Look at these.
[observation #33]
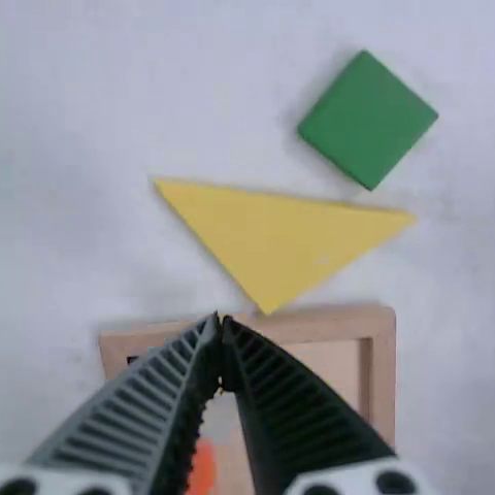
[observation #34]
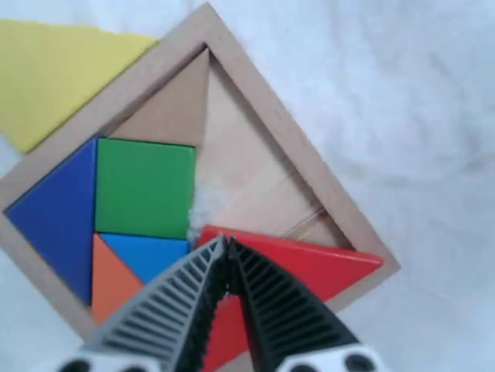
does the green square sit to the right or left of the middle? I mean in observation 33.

Right.

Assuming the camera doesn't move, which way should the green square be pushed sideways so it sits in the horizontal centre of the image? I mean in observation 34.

Right.

